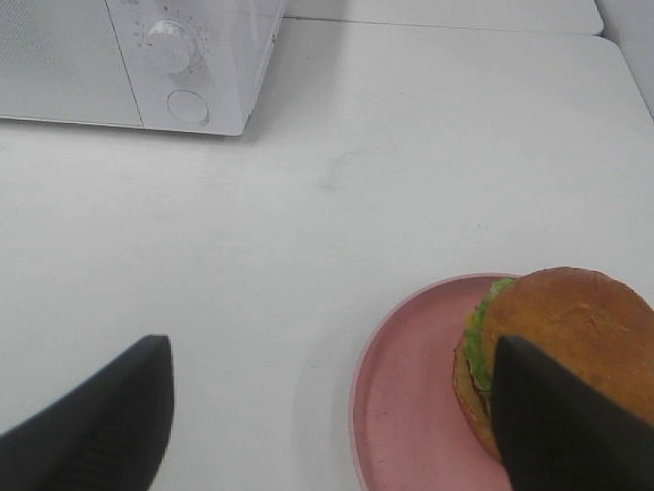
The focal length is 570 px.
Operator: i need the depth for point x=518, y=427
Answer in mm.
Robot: 108 mm
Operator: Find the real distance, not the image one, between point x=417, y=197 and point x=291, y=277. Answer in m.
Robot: 0.135 m
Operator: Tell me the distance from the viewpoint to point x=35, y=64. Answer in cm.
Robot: 48.4 cm
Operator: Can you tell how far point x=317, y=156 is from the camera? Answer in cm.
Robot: 52.1 cm
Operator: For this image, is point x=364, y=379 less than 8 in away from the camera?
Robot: No
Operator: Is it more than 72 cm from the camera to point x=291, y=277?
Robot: No
